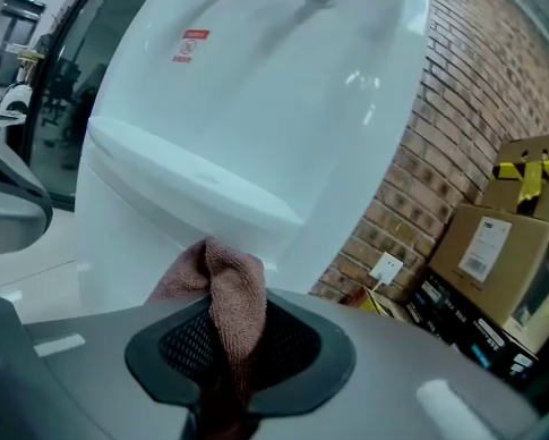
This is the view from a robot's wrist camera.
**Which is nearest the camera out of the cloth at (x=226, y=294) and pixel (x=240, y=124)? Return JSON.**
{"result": "cloth at (x=226, y=294)"}

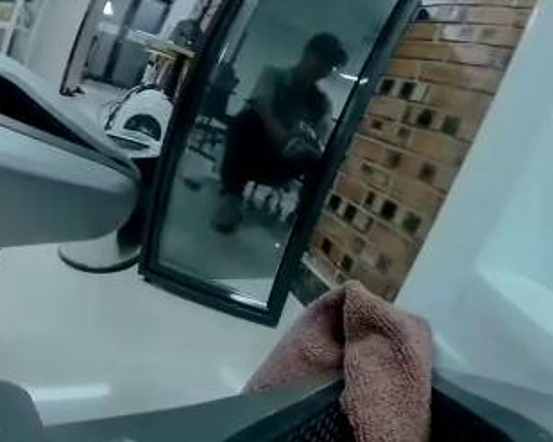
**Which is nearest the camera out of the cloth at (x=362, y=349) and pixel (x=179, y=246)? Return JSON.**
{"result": "cloth at (x=362, y=349)"}

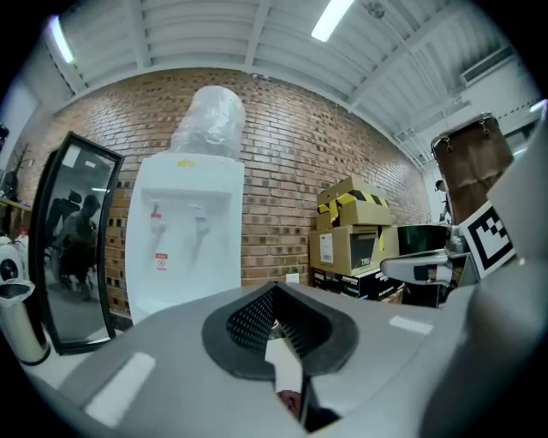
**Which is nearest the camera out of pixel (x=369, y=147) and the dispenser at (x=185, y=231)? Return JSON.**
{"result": "dispenser at (x=185, y=231)"}

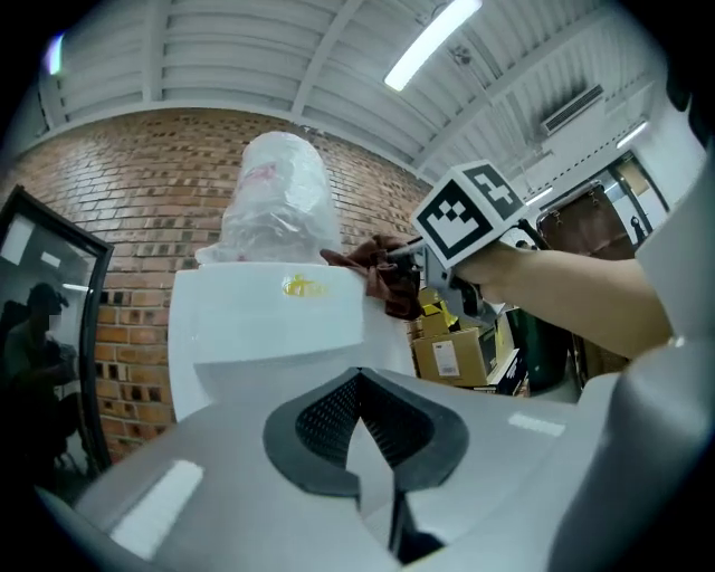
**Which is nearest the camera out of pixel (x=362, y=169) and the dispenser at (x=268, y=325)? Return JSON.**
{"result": "dispenser at (x=268, y=325)"}

